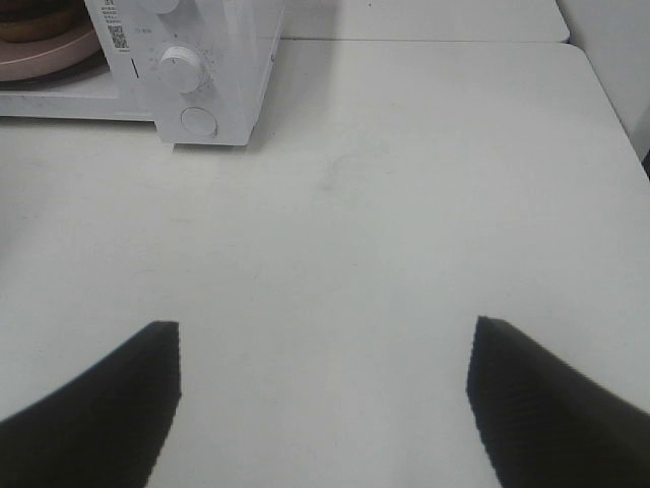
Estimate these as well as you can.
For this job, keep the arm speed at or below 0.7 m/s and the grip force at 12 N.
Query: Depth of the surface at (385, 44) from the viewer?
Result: About 68.7 centimeters from the camera.
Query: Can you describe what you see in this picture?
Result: I see a mostly bare white surface with a white appliance with round knobs at the top left, a brownish-pink round item beside the knobs, and my two dark gripper fingers at the bottom.
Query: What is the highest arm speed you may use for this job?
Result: 0.7 m/s
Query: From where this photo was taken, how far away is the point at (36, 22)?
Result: The depth is 58.0 centimeters.
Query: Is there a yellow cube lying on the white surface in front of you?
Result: No, there is no yellow cube there.
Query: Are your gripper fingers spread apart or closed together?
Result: They are spread apart.
